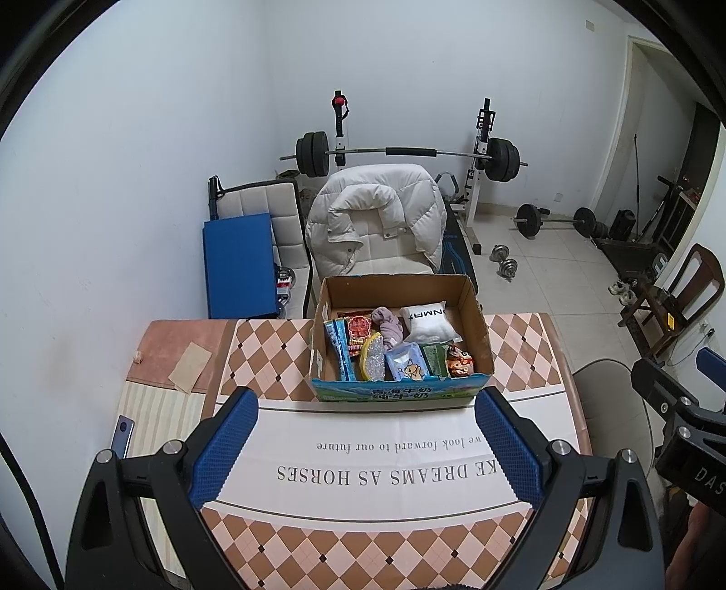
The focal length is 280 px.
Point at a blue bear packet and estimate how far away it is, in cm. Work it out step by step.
Location: (409, 366)
Opposite edges: (390, 369), (423, 357)
Size in the image = √((423 − 390)² + (369 − 357)²) = 35 px
Actual size ≈ 7.2 cm
Distance = focal length × actual size / size in the image = 280 × 7.2 / 35 = 57.6 cm
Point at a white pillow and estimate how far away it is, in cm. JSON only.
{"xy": [429, 322], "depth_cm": 59.6}
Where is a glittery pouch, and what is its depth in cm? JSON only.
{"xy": [372, 361], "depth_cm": 55.7}
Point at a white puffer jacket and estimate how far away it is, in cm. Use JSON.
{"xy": [425, 206], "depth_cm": 109.7}
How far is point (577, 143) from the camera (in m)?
1.61
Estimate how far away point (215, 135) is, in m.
0.95
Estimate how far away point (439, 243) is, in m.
1.20
